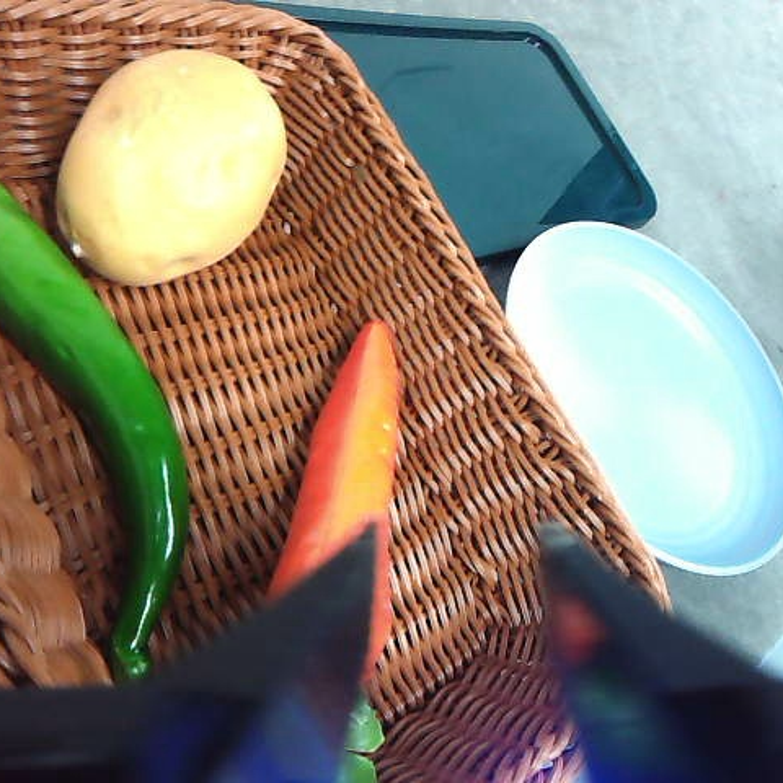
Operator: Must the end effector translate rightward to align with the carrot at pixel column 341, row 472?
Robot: no
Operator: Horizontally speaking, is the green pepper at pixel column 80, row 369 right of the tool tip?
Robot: no
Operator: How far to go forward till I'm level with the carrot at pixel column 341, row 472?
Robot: 4.3 inches more.
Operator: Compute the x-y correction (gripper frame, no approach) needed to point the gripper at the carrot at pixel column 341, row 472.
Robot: Move the gripper 1.6 inches to the left and 1.6 inches down.
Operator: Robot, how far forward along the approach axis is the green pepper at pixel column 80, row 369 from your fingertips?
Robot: 3.7 inches in the pointing direction.
